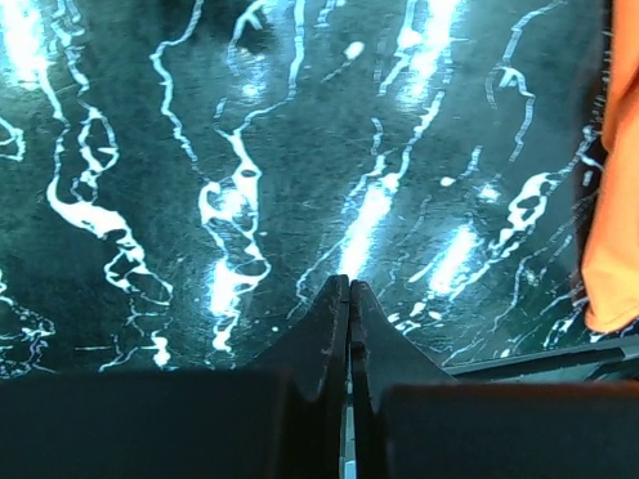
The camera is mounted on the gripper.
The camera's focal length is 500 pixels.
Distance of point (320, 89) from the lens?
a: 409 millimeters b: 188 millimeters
b

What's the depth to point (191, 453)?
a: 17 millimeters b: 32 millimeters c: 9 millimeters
b

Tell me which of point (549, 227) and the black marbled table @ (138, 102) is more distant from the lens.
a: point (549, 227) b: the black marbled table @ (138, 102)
a

